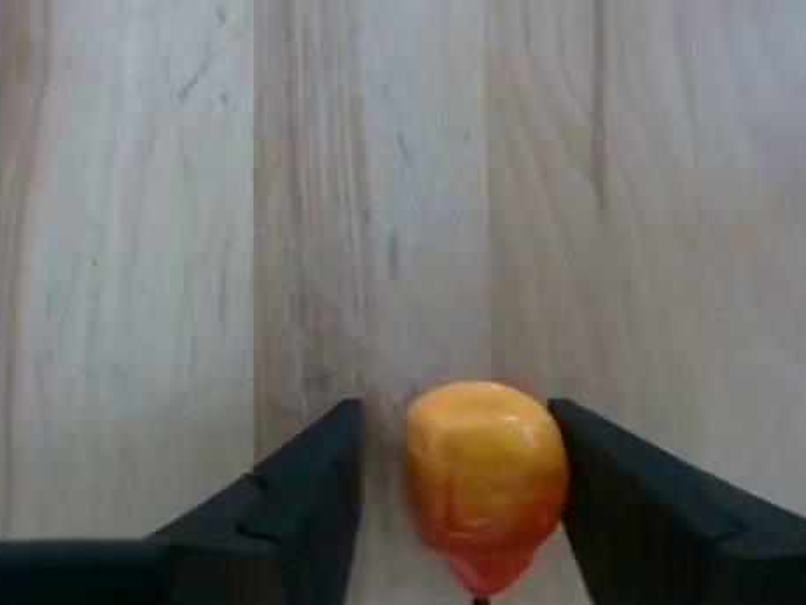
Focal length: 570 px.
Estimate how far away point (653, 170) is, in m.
0.123
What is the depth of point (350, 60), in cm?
11.4
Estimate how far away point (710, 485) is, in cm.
7.0
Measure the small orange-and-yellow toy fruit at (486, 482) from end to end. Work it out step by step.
Actual size: about 3.8 cm
Edges: (486, 382), (486, 597)
Size in the image = 597 - 382 = 215 px
